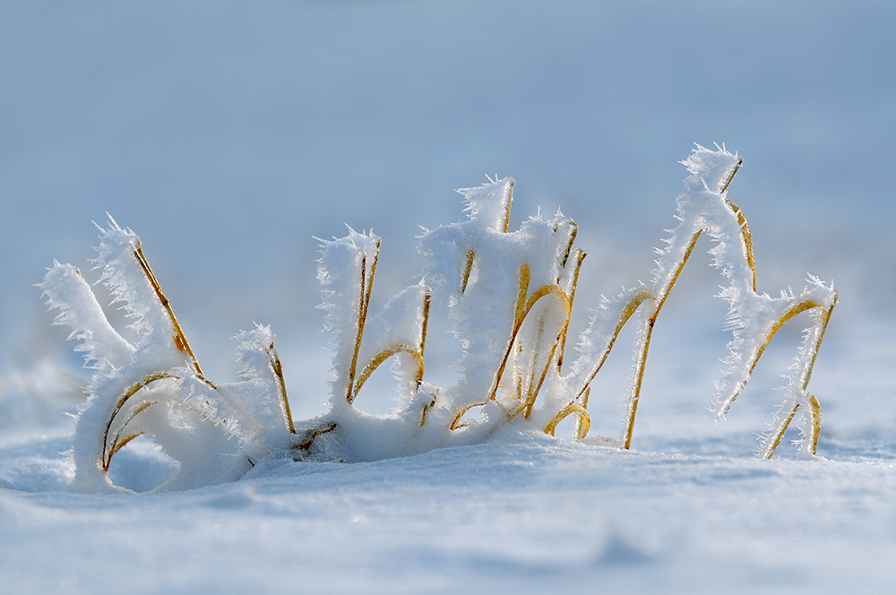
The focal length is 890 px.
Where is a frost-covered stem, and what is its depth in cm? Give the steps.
Location: (646, 346)
Edges: (623, 446), (698, 231)
Span in pixels = √((698 - 623)² + (446 - 231)²) = 228 px
True span ≈ 5.0 cm
Depth = focal length · true span / span in pixels = 890 · 5.0 / 228 = 19.5 cm
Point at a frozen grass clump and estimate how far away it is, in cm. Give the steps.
Location: (486, 328)
Edges: (89, 387), (831, 290)
Span in pixels = √((831 - 89)² + (387 - 290)²) = 748 px
True span ≈ 15.7 cm
Depth = focal length · true span / span in pixels = 890 · 15.7 / 748 = 18.7 cm
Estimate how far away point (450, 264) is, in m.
0.178
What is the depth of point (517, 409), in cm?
18.7
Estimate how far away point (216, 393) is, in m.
0.178
